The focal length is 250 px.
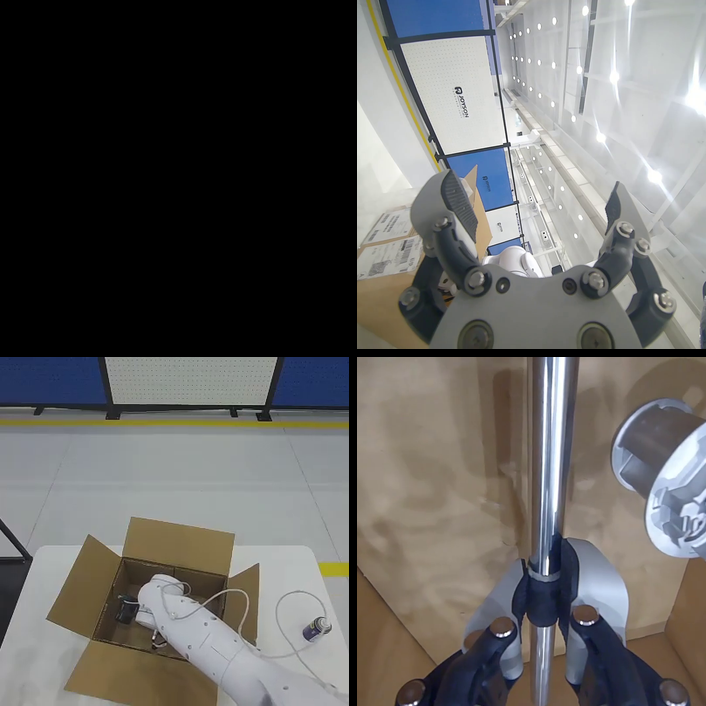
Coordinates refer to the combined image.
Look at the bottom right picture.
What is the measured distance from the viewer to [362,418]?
0.114m

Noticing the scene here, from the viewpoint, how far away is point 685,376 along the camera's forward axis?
112 millimetres

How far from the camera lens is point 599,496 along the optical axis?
14.5 centimetres

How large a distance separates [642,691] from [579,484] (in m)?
0.105

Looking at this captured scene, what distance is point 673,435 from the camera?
95 millimetres

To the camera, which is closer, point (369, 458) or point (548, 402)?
point (548, 402)

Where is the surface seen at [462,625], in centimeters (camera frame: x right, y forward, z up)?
(-5.4, 19.8, -7.5)

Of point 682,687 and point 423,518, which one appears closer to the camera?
point 682,687

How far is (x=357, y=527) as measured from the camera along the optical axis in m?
0.142

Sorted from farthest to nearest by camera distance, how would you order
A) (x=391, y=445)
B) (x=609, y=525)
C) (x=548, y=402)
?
(x=609, y=525) > (x=391, y=445) > (x=548, y=402)

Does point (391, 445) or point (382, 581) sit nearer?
point (391, 445)

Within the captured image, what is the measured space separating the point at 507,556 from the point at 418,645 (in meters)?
0.114

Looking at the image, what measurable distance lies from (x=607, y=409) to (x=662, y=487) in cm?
5.4

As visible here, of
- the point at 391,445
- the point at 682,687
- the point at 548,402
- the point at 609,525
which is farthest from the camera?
the point at 609,525

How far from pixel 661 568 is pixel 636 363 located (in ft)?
0.456

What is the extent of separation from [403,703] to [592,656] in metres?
0.054

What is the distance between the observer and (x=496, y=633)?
0.082 metres

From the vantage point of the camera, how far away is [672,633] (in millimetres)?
217

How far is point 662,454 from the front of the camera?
0.097 metres

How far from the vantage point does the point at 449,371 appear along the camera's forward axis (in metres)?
0.107

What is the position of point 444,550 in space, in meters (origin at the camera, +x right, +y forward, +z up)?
(-0.053, 0.157, -0.013)

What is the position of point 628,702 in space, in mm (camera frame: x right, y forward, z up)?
(23, 57, -42)

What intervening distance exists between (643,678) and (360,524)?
151mm
